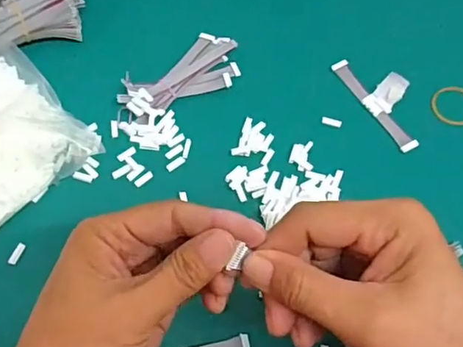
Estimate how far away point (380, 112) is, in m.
0.364
